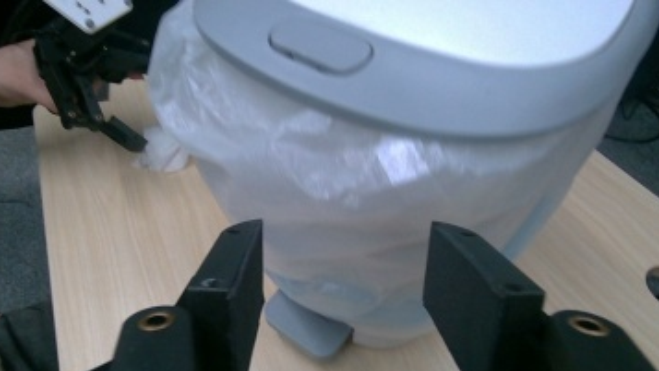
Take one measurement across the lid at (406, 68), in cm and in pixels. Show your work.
True span ~ 14.8 cm
Endpoints: (240, 68), (634, 68)
Apparent span = 634 - 240 = 394 px
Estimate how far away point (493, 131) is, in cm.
12.9
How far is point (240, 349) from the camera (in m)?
0.078
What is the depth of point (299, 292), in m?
0.242
